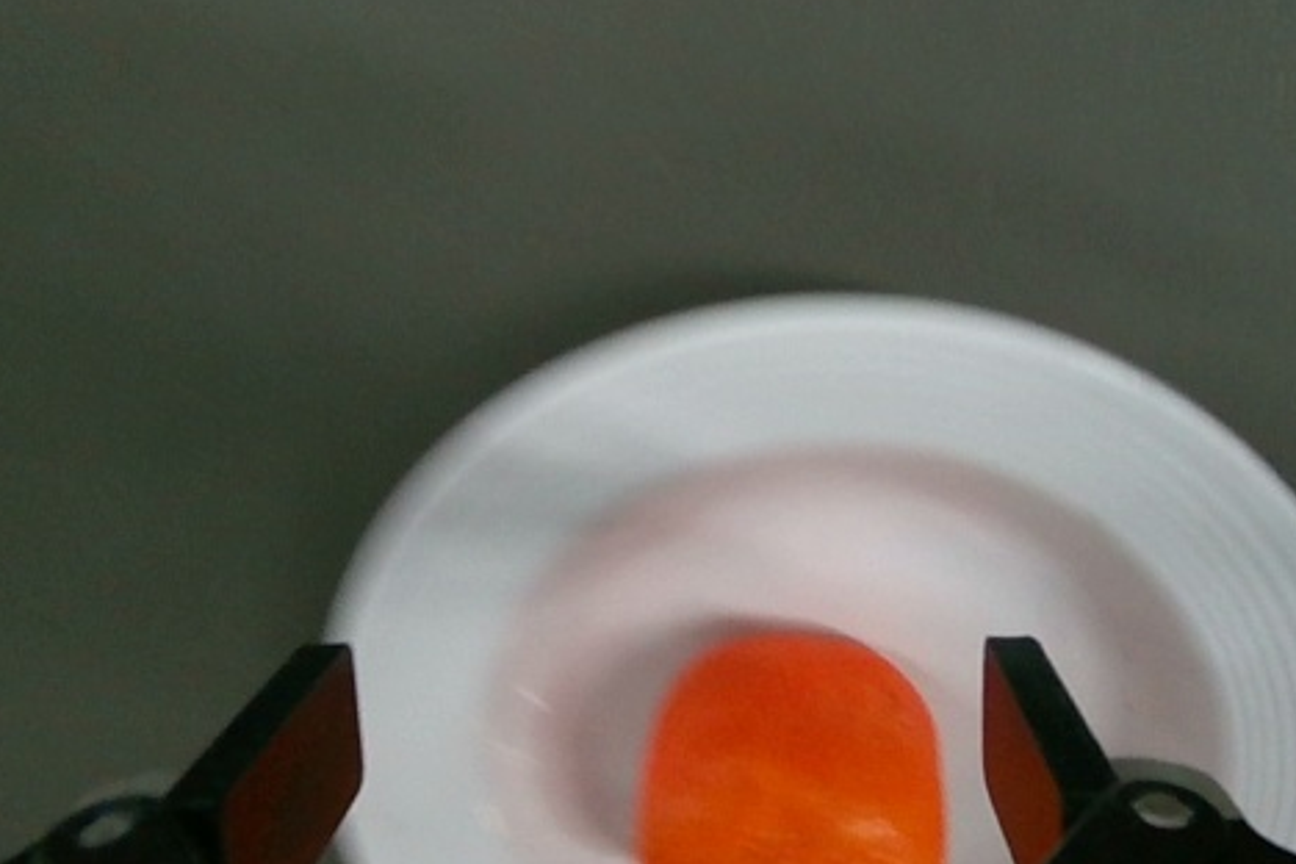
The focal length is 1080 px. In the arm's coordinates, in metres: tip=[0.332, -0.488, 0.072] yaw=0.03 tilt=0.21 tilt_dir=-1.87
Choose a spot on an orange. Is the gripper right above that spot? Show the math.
Orange: pixel (793, 776)
Going straight down, the gripper lands at: (713, 513)
Offset right in the image ~ 0.018 m
Offset up in the image ~ -0.027 m
Image right, in the arm's axes = (cos(yaw), sin(yaw)) = (cos(0.03), sin(0.03)) = (1.000, 0.030)
Image up, in the arm's axes = (-sin(yaw), cos(yaw)) = (-0.030, 1.000)
Move = offset right * image right + offset up * image up = 0.018 * (1.000, 0.030) + (-0.027) * (-0.030, 1.000) = (0.019, -0.026) m
New position = tip + move = (0.332, -0.488) + (0.019, -0.026) = (0.351, -0.514) m
Length of the move = sqrt(0.019**2 + (-0.026)**2) = 0.032 m
Lined up (within 0.02 m)? 0.032 >= 0.02, so no
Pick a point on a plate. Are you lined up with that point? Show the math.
Plate: pixel (909, 474)
Going straight down, the gripper lands at: (713, 513)
Offset right in the image ~ 0.041 m
Offset up in the image ~ 0.011 m
Image right, in the arm's axes = (cos(yaw), sin(yaw)) = (cos(0.03), sin(0.03)) = (1.000, 0.030)
Image up, in the arm's axes = (-sin(yaw), cos(yaw)) = (-0.030, 1.000)
Move = offset right * image right + offset up * image up = 0.041 * (1.000, 0.030) + 0.011 * (-0.030, 1.000) = (0.041, 0.012) m
New position = tip + move = (0.332, -0.488) + (0.041, 0.012) = (0.373, -0.476) m
Length of the move = sqrt(0.041**2 + 0.012**2) = 0.043 m
Lined up (within 0.02 m)? 0.043 >= 0.02, so no
